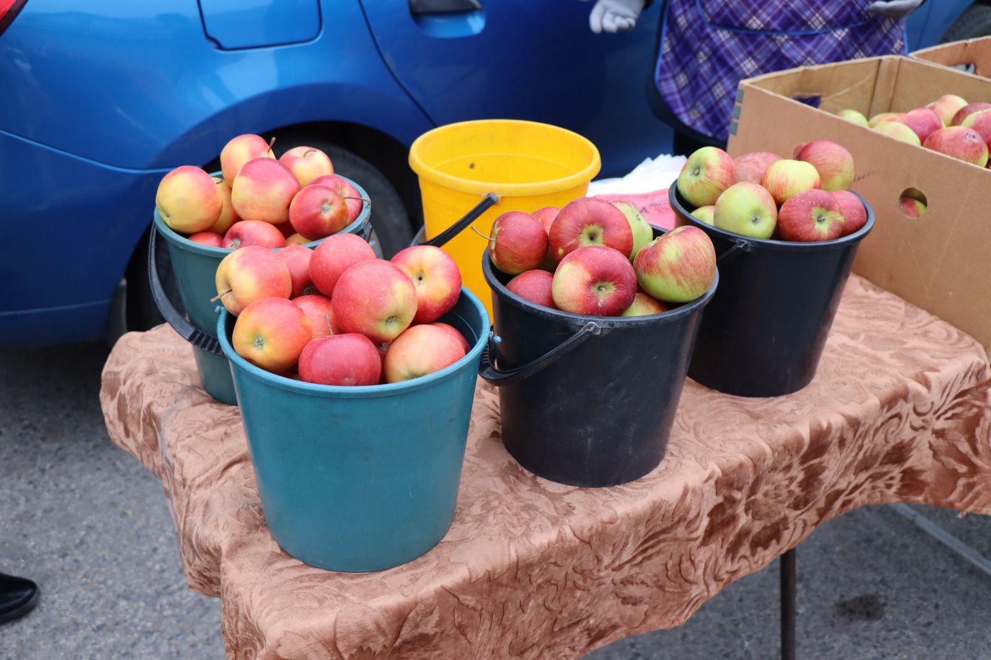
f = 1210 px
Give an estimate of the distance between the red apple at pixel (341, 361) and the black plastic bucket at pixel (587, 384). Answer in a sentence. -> A straight line from the red apple at pixel (341, 361) to the black plastic bucket at pixel (587, 384) would be 0.30 m long.
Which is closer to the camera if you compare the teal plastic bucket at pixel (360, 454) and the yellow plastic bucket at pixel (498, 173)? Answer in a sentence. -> Depth-wise, of the teal plastic bucket at pixel (360, 454) and the yellow plastic bucket at pixel (498, 173), the nearer is the teal plastic bucket.
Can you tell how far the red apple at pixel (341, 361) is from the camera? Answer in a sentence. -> The distance from the camera to the red apple at pixel (341, 361) is 1.17 m.
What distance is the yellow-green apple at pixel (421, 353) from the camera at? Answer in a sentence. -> In this image, the depth of the yellow-green apple at pixel (421, 353) is roughly 1.20 m.
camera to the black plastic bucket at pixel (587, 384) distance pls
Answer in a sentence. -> Along the camera's viewing axis, the black plastic bucket at pixel (587, 384) is 1.34 m out.
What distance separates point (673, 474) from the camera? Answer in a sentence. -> By my estimate, point (673, 474) is 1.46 m from the camera.
